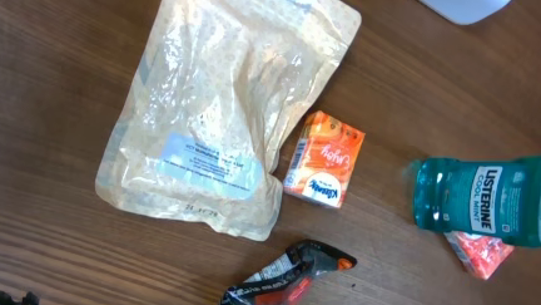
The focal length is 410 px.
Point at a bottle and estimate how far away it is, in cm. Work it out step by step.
Position in the image: (491, 197)
Endpoints: (490, 162), (490, 235)
Size in pixels = 235 - 162 = 73 px
Physical size ≈ 6.3 cm
Distance = focal length · physical size / size in pixels = 410 · 6.3 / 73 = 35.4 cm
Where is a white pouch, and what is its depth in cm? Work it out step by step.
Position in the image: (252, 33)
Endpoints: (139, 65), (296, 123)
Size in pixels = √((296 - 139)² + (123 - 65)²) = 167 px
Physical size ≈ 13.4 cm
Distance = focal length · physical size / size in pixels = 410 · 13.4 / 167 = 32.9 cm
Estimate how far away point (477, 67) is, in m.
0.45
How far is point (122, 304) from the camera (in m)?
0.32
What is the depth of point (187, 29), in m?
0.31
